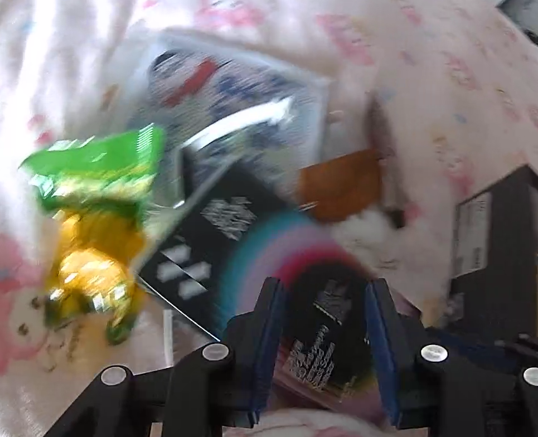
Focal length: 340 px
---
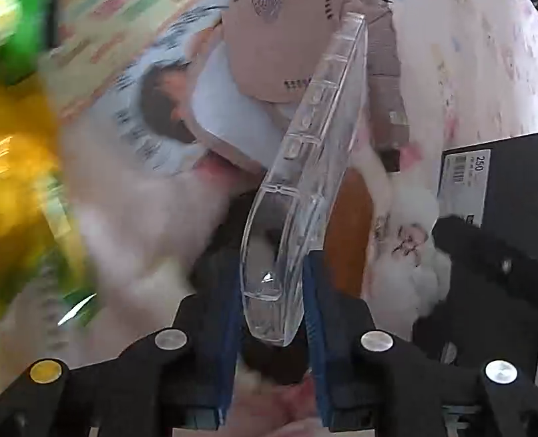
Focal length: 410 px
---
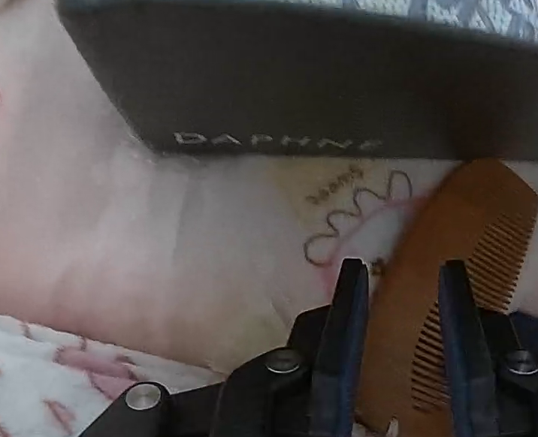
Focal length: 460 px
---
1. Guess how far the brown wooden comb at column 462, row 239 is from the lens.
14.2 cm.
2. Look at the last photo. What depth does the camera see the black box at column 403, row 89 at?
9.1 cm.
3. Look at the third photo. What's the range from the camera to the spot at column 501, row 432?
6.4 cm.
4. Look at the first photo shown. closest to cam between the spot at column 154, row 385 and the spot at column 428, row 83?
The spot at column 154, row 385.
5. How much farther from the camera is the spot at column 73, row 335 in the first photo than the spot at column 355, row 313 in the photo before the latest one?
7.8 cm.
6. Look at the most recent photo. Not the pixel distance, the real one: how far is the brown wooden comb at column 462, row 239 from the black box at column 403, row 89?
7.2 cm.
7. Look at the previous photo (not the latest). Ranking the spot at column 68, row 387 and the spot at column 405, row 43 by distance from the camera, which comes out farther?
The spot at column 405, row 43.
